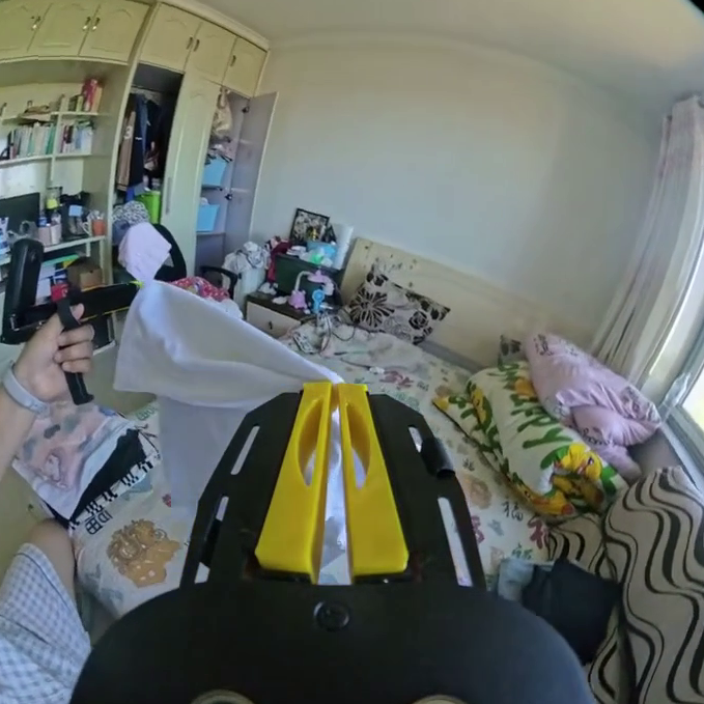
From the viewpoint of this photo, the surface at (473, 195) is 2.09 m away.
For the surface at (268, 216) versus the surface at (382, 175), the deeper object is the surface at (268, 216).
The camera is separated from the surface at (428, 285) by 2.39 m.
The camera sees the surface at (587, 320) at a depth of 1.91 m.
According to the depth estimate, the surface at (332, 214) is 2.60 m from the camera.
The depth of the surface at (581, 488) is 0.92 m.
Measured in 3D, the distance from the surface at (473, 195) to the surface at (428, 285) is 0.84 m.
